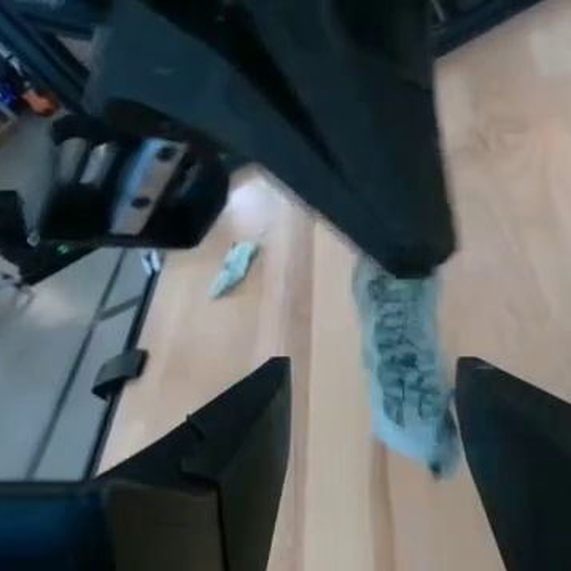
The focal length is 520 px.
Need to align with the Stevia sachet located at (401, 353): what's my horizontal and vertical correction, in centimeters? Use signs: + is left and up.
(-0.5, 0.8)

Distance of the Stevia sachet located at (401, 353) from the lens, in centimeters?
10.2

